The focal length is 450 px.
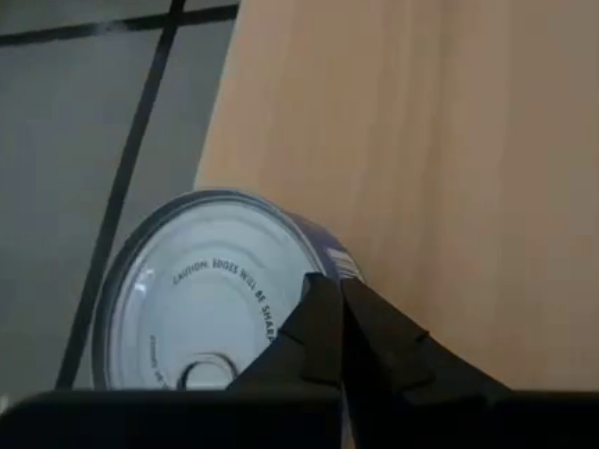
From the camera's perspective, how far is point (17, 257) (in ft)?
5.356

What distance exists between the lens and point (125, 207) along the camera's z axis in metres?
1.519

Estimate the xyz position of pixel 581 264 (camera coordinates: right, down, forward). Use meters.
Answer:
(0.079, 0.011, 0.124)

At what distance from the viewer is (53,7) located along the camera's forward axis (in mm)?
2036

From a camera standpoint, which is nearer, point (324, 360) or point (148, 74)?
point (324, 360)

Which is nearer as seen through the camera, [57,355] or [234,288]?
[234,288]

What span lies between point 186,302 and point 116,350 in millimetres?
28

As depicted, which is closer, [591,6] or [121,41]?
[591,6]

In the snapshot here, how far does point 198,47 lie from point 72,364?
3.779 ft

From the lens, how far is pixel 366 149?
0.158m

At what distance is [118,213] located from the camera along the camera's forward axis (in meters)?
1.521

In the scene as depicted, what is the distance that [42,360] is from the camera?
1.446 meters

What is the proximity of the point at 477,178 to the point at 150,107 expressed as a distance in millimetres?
1647

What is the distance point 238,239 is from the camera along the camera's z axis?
0.409 feet

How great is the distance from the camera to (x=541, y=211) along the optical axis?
0.433ft

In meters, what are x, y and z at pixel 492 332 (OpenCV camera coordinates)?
(0.055, 0.031, 0.127)

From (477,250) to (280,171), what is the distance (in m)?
0.075
